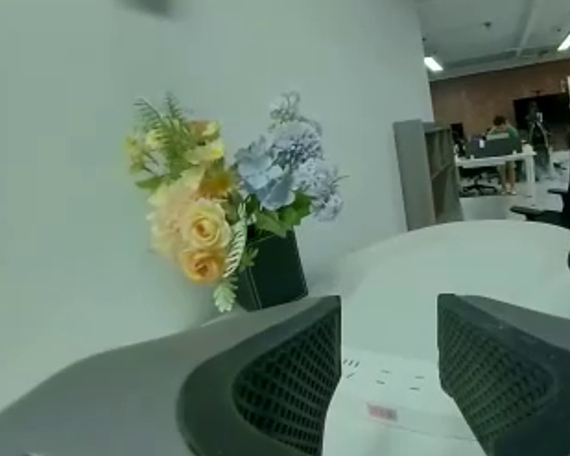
> How far from the camera would you say the strip at <386, 396> is?
1. 11 centimetres
2. 22 centimetres
2
> So how far is the spot at <342, 294> from the strip at <386, 396>?
1. 39 centimetres
2. 24 centimetres
3. 63 centimetres
2
> Which lies at a shorter distance from the camera: the spot at <565, 6> or the spot at <170, 32>?
1. the spot at <565, 6>
2. the spot at <170, 32>
2
